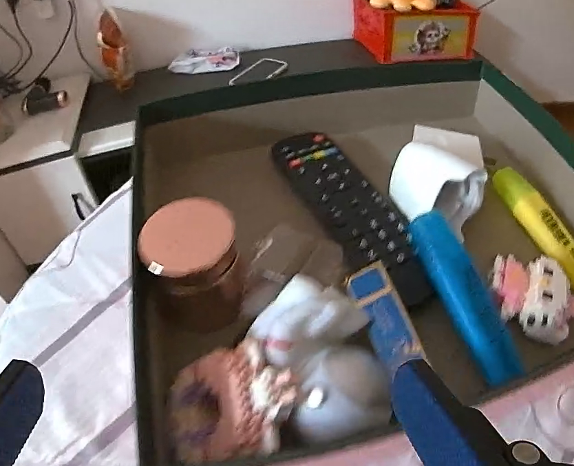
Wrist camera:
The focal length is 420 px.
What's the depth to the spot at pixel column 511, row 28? Maybe 129.9cm.
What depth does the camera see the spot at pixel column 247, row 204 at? About 26.8cm.
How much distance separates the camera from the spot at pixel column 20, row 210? The spot at pixel column 20, row 210 sits about 90.7cm away.
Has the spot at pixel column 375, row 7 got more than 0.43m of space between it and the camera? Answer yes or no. Yes
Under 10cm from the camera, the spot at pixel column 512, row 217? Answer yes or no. No
